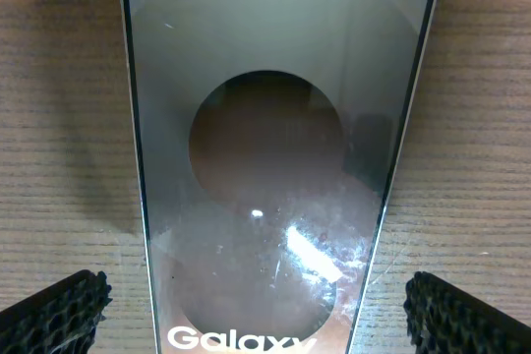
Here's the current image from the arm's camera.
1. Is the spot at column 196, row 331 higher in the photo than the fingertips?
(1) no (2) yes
(1) no
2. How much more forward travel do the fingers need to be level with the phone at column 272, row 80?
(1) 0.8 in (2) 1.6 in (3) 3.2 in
(1) 0.8 in
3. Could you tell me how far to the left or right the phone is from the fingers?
0.2 in to the right
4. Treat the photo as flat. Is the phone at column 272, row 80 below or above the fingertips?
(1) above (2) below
(1) above
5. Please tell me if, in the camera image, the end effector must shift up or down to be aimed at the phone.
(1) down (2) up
(2) up
